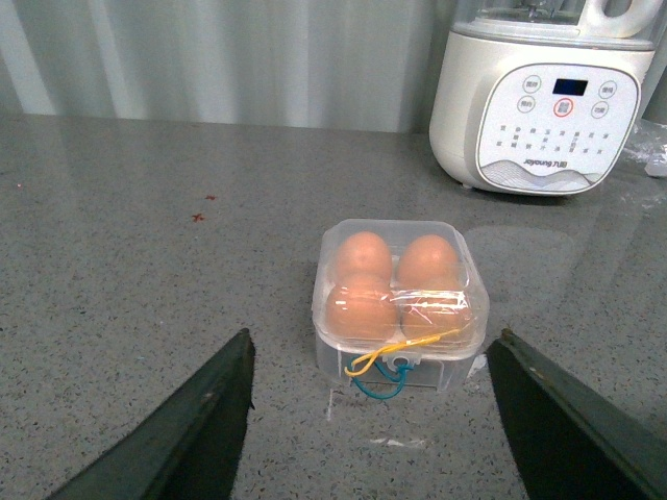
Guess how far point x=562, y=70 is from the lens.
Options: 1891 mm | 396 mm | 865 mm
396 mm
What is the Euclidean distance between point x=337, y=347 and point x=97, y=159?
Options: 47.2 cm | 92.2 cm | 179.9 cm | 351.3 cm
47.2 cm
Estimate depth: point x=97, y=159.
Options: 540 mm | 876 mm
540 mm
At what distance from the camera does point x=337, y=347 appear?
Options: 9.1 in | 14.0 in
9.1 in
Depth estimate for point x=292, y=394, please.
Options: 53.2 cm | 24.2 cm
24.2 cm
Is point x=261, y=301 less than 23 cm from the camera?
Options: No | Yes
No
